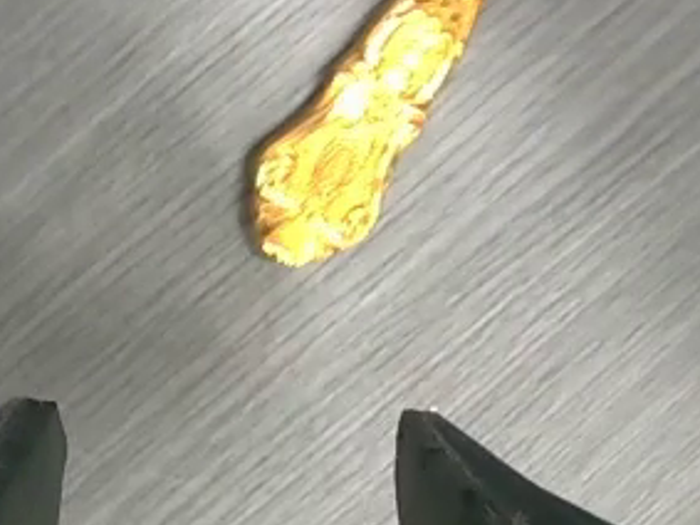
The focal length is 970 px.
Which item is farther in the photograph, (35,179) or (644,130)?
(644,130)

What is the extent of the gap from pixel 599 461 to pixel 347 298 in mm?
79

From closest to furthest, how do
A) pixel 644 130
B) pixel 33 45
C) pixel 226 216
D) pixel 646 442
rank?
pixel 33 45 → pixel 226 216 → pixel 644 130 → pixel 646 442

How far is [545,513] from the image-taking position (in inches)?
3.87

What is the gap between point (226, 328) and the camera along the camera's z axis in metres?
0.19

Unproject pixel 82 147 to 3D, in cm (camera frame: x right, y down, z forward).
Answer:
(-4.7, -2.0, 16.8)

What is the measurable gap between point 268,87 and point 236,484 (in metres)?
0.08

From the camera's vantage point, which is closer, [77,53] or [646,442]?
[77,53]

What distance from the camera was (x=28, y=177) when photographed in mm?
165

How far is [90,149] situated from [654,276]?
0.13 m

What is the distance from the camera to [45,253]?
0.557 ft

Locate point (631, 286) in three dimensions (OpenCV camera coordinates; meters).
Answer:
(0.061, 0.005, 0.220)

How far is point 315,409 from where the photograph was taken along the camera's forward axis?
7.82 inches

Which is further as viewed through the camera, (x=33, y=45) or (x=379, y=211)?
(x=379, y=211)

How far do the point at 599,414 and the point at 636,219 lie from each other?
45 mm

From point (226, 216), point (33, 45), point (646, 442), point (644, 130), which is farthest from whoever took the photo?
point (646, 442)

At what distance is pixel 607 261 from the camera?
21.5 cm

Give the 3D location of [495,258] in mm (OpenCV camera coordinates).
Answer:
(30, -1, 205)

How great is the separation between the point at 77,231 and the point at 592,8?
10.9 cm

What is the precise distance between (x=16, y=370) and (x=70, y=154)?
4.1 centimetres

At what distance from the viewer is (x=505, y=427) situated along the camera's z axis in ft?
0.71

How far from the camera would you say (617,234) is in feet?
0.70

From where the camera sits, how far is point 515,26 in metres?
0.19
